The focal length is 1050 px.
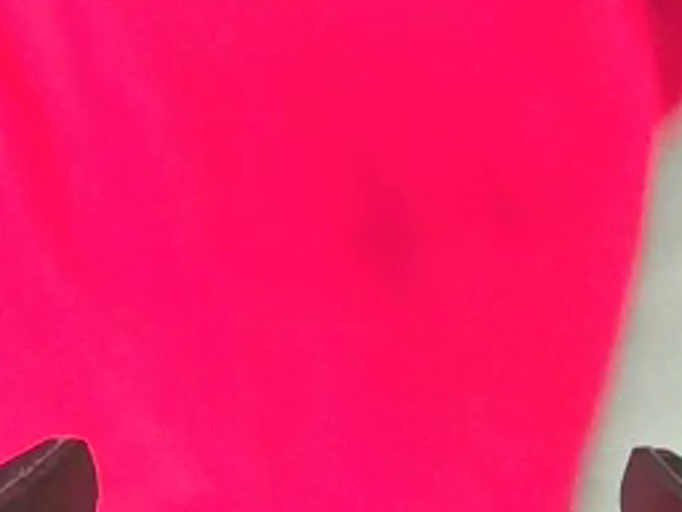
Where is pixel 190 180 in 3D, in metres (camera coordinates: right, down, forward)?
(-0.032, -0.016, 0.226)

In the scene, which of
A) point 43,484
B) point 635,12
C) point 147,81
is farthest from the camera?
point 147,81

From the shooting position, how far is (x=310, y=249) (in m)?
0.223

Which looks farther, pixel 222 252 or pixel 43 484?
pixel 222 252

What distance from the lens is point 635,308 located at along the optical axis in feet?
0.695

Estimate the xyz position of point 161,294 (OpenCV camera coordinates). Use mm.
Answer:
(-39, 9, 231)

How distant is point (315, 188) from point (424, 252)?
2.6 centimetres

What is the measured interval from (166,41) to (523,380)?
0.103 metres

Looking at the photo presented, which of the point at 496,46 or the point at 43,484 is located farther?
the point at 496,46

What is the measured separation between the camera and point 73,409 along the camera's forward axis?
0.238m

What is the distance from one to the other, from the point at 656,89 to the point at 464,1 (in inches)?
1.62

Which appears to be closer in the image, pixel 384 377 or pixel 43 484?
pixel 43 484

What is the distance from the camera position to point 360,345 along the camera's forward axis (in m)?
0.223

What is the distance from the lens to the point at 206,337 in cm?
23.0

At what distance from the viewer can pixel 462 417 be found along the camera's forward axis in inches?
8.67

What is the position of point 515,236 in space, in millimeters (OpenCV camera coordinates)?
(36, -4, 213)

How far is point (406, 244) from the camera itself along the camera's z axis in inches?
8.60

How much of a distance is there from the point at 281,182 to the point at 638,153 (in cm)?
7.3

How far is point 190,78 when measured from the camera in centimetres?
22.4

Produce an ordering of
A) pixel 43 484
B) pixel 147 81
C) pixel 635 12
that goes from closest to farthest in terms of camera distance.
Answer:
pixel 43 484 → pixel 635 12 → pixel 147 81

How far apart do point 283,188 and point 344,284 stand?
0.078 ft

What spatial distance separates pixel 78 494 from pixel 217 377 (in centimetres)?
8.7

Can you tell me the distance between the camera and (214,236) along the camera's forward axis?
22.6 centimetres
